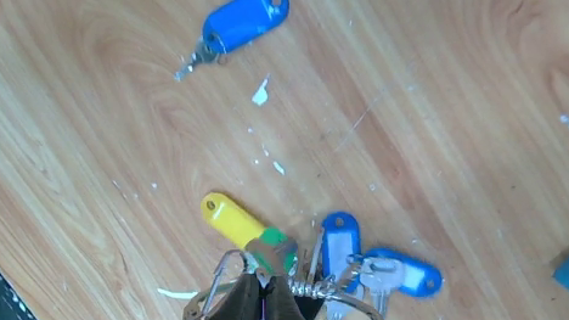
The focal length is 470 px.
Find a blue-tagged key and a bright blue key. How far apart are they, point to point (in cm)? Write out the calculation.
Blue-tagged key: at (252, 15), depth ≈ 24.5 cm
Bright blue key: at (341, 225), depth ≈ 27.2 cm
Gap in the image plane ≈ 12.0 cm
Depth gap = 27.2 - 24.5 = 2.7 cm
Total distance = sqrt(gap in the image plane^2 + depth gap^2) = sqrt(12.0^2 + 2.7^2) = 12.3 cm
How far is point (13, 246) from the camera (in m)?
0.322
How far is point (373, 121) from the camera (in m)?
0.256
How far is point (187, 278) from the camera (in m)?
0.305
